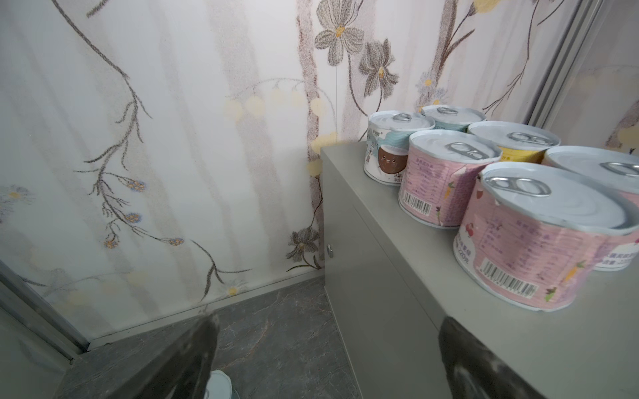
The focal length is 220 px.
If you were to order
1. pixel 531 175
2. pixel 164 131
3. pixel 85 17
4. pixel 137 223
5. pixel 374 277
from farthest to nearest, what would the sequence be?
pixel 137 223 > pixel 164 131 > pixel 85 17 > pixel 374 277 > pixel 531 175

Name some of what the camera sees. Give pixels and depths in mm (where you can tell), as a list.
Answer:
- pink can [539,242]: 120 mm
- yellow can [518,158]
- pale can [218,383]: 353 mm

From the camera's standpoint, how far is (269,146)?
437mm

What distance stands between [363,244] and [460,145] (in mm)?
134

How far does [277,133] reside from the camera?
0.43 m

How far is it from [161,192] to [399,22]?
20.75 inches

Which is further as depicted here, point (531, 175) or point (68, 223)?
point (68, 223)

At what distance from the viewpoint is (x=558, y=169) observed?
15.6 cm

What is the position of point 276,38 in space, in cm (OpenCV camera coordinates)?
(-8.1, -23.9, 36.0)

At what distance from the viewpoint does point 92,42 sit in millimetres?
288

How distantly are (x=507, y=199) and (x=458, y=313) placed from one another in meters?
0.07

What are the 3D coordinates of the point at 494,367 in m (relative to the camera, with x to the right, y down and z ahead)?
(0.050, 0.048, 0.066)

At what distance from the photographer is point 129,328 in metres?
0.50

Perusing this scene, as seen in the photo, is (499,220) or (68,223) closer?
(499,220)

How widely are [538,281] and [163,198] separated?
509mm

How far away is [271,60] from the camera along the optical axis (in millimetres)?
371

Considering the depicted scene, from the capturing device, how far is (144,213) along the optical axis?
409 millimetres

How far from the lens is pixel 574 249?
4.53 inches
